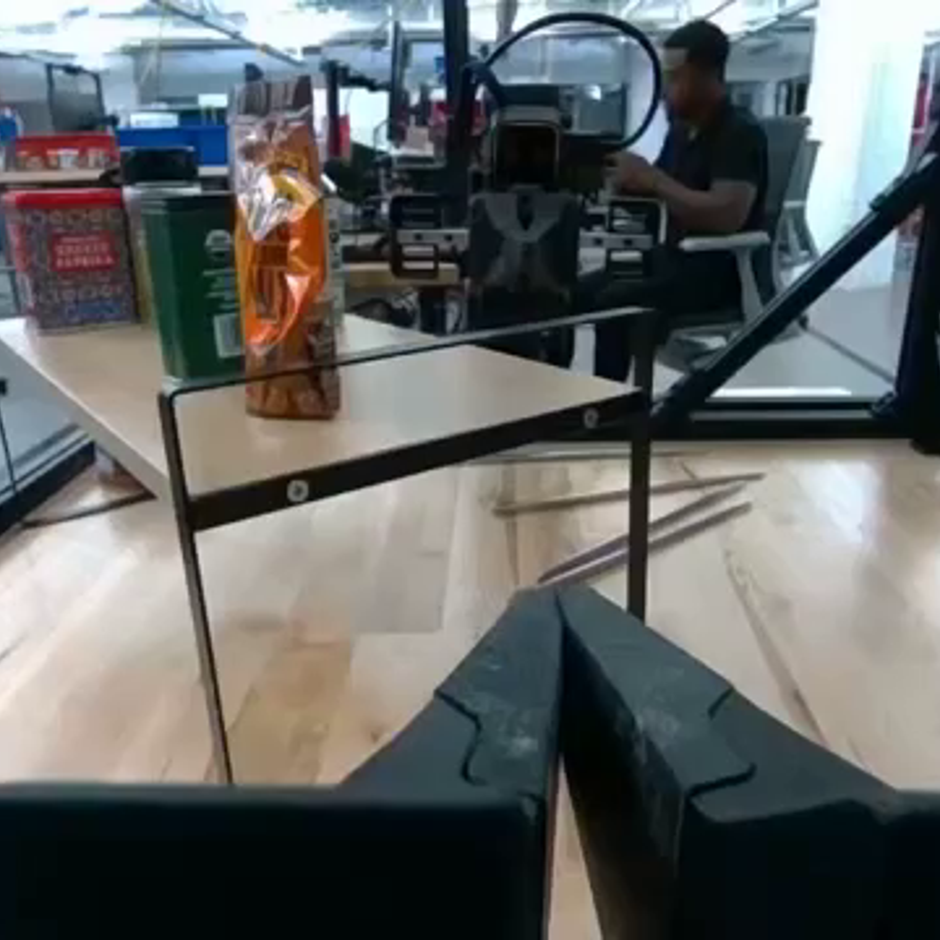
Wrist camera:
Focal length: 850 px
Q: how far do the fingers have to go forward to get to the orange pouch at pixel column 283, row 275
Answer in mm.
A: 222 millimeters along the approach axis.
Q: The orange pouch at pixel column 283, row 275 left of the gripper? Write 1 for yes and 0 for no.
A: 1
